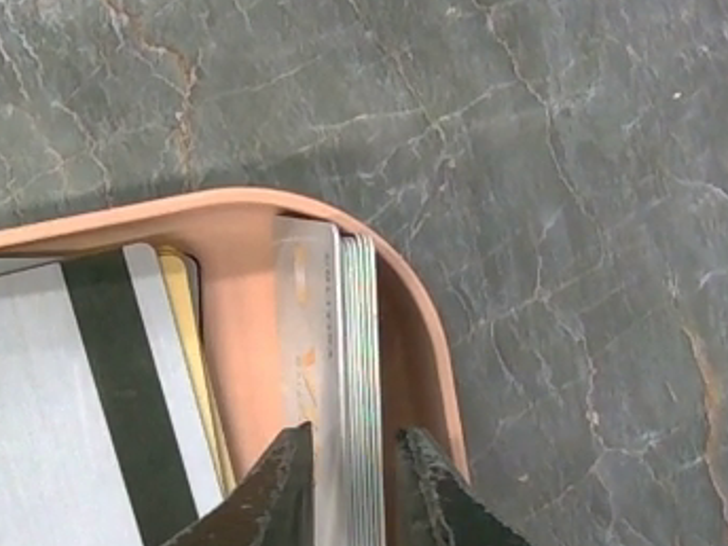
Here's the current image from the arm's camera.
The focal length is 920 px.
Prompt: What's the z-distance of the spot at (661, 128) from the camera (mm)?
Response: 213 millimetres

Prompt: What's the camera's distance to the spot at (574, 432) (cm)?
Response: 21.6 centimetres

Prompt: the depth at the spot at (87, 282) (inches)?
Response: 7.3 inches

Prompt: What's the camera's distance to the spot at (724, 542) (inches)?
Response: 8.7 inches

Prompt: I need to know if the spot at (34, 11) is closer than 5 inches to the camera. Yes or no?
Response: no

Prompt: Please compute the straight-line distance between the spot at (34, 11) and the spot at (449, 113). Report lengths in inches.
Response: 3.6 inches

